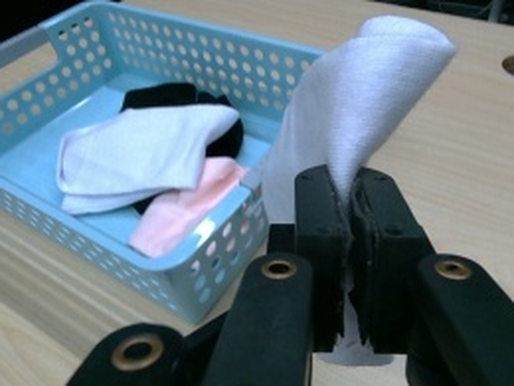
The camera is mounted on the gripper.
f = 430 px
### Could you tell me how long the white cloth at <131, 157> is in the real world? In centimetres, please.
13.7 centimetres

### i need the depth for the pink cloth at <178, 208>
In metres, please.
0.311 metres

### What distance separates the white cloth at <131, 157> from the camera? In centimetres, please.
33.3 centimetres

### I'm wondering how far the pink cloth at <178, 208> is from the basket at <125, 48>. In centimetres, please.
22.7 centimetres

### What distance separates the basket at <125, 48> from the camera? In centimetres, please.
44.7 centimetres

